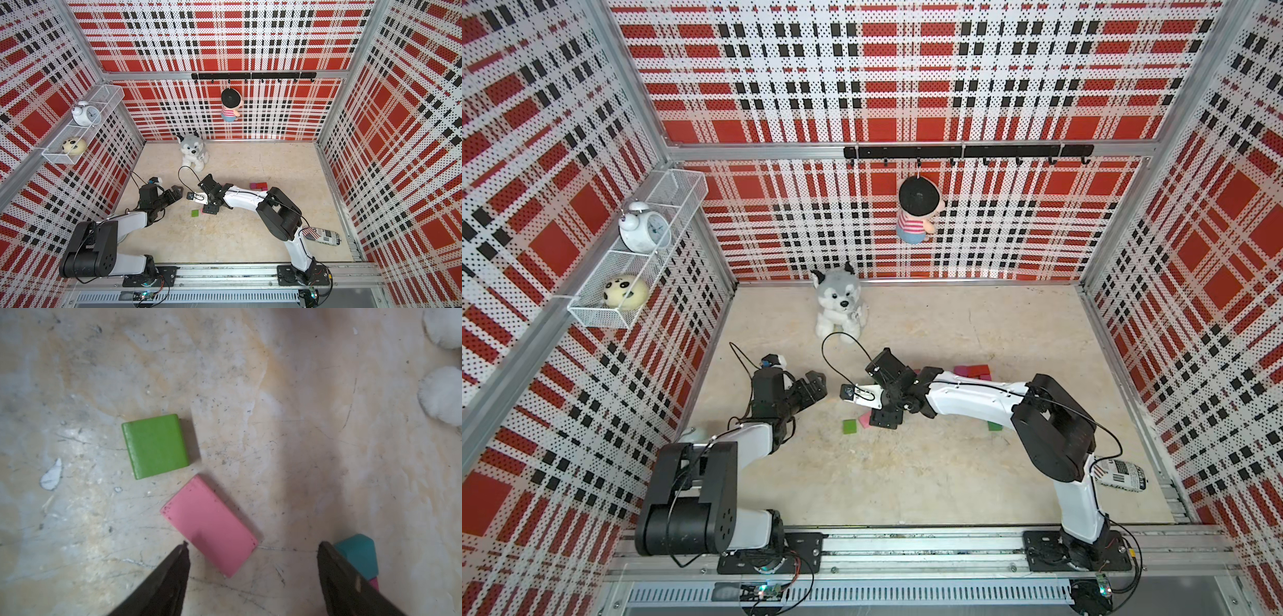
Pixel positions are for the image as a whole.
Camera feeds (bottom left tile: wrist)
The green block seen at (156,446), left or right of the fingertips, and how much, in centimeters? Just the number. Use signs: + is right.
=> -5.5
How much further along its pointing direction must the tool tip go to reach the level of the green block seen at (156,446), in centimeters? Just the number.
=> 3.1
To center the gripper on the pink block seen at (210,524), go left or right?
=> left
